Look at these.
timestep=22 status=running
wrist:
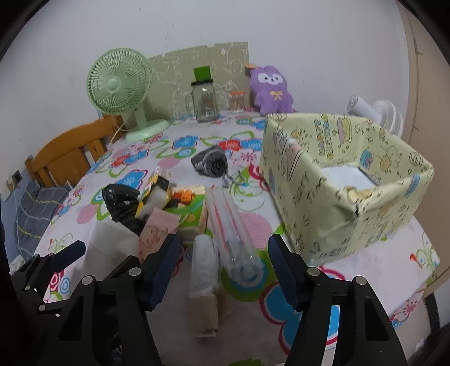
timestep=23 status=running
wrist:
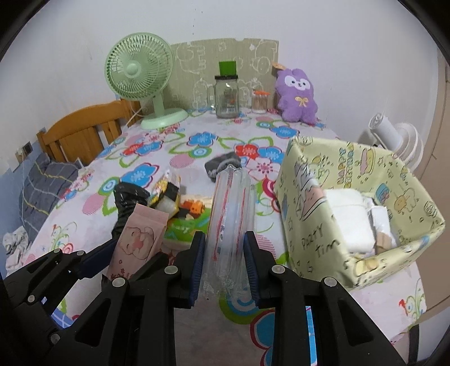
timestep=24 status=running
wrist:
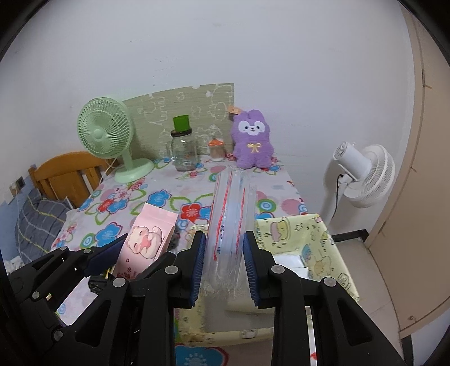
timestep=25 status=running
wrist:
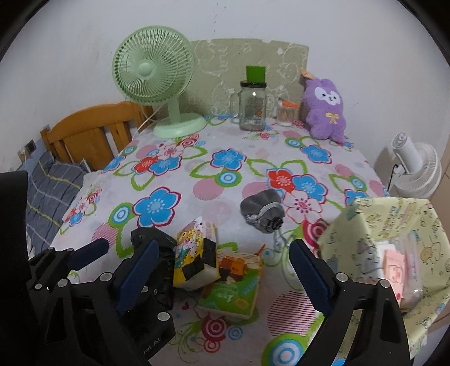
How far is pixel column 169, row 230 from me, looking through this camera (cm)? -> 23.9 centimetres
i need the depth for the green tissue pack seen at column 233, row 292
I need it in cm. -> 15.3 centimetres
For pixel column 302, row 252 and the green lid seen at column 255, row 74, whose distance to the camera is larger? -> The green lid seen at column 255, row 74
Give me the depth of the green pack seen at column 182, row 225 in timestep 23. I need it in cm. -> 19.4 centimetres
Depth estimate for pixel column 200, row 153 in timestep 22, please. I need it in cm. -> 28.6 centimetres
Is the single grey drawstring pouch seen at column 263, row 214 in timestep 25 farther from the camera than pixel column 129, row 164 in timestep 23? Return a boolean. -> False
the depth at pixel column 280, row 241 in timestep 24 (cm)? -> 25.5 centimetres
